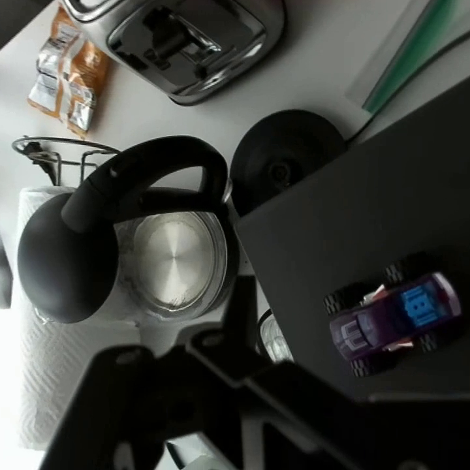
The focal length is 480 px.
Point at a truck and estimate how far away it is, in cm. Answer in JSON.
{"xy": [392, 316], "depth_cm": 23.8}
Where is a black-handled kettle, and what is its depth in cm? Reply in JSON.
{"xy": [173, 255], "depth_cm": 55.6}
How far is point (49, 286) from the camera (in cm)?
40.8
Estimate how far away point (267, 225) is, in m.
0.321
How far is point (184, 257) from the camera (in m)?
0.549
